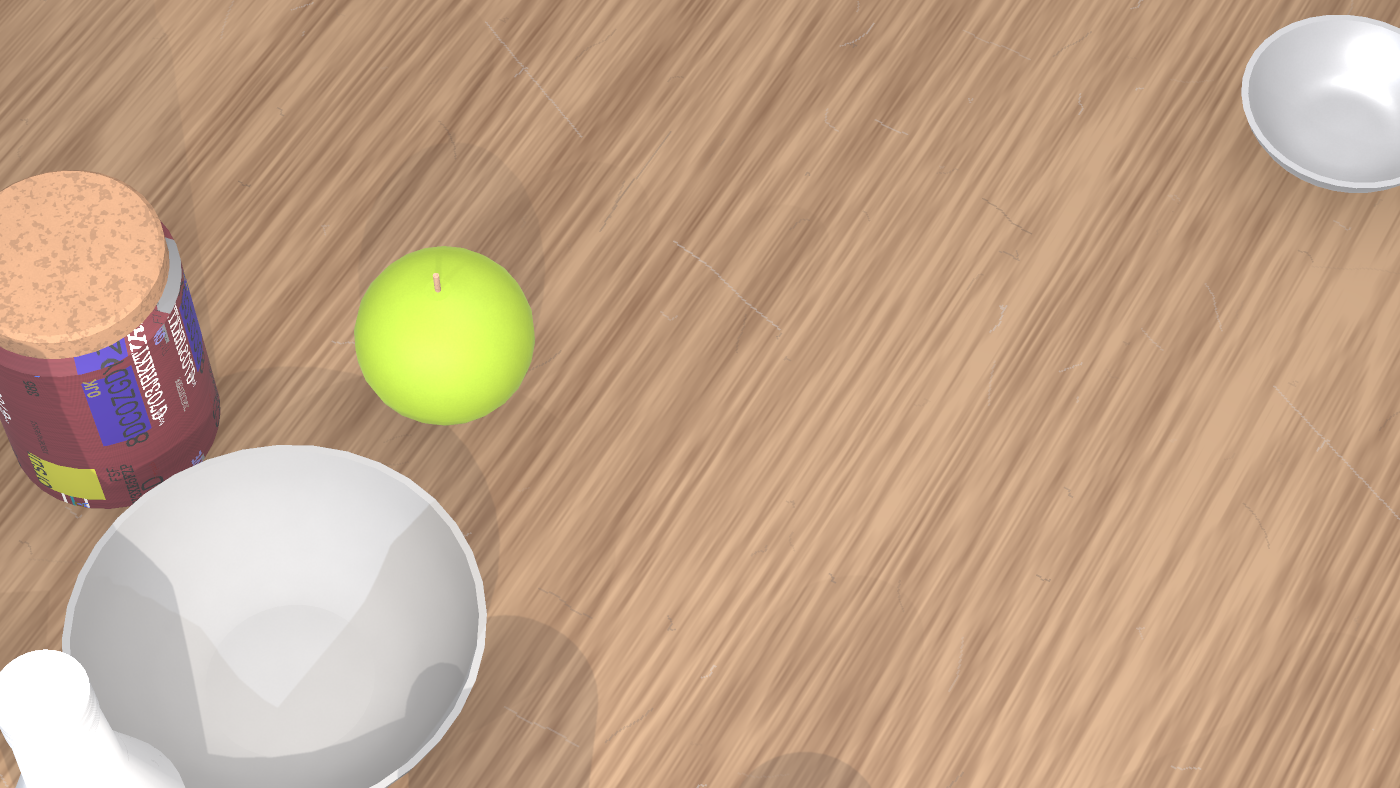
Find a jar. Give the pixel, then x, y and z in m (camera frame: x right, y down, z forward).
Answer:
[98, 342], at (-0.225, -0.019, 1.054)

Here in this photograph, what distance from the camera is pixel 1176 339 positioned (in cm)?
119.4

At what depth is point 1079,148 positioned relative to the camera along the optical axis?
4.092ft

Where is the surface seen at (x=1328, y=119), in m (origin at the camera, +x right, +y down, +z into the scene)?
(0.279, -0.122, 1.250)

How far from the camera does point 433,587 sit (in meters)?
1.105

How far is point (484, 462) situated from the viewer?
1.163 meters

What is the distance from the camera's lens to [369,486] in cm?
111.1

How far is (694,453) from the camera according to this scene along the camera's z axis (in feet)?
3.823

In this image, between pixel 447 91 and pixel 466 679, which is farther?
pixel 447 91

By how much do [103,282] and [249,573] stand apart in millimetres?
140

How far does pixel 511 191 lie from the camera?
123.6 cm

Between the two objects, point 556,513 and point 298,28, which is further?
point 298,28

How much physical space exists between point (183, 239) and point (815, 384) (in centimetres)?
28.3

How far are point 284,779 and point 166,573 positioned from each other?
0.097m

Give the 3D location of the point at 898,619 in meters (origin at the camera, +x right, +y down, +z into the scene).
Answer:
(0.079, 0.090, 1.124)

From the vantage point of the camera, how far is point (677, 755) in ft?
3.588

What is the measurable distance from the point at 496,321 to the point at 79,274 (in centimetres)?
16.7

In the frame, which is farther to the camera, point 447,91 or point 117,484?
point 447,91
